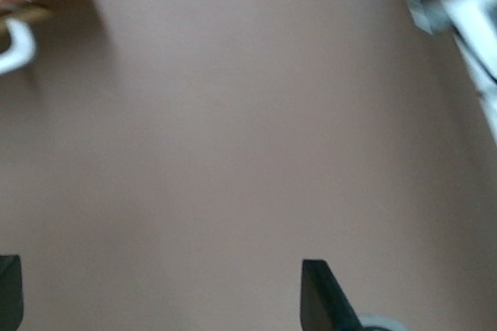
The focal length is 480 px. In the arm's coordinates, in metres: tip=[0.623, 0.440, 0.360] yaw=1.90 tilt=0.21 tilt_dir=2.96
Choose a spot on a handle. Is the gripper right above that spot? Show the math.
Handle: pixel (17, 55)
Where the gripper would land: (151, 173)
Offset right in the picture ≈ -0.105 m
Offset up in the picture ≈ 0.108 m
Picture right, in the arm's axes = (cos(yaw), sin(yaw)) = (cos(1.90), sin(1.90)) = (-0.323, 0.946)
Picture up, in the arm's axes = (-sin(yaw), cos(yaw)) = (-0.946, -0.323)
Move = offset right × picture right + offset up × picture up = -0.105 × (-0.323, 0.946) + 0.108 × (-0.946, -0.323) = (-0.068, -0.134) m
Goal = tip + move = (0.623, 0.440) + (-0.068, -0.134) = (0.555, 0.306) m
Distance to move = √((-0.068)² + (-0.134)²) = 0.150 m
Lined up (within 0.02 m)? 0.150 ≥ 0.02, so no
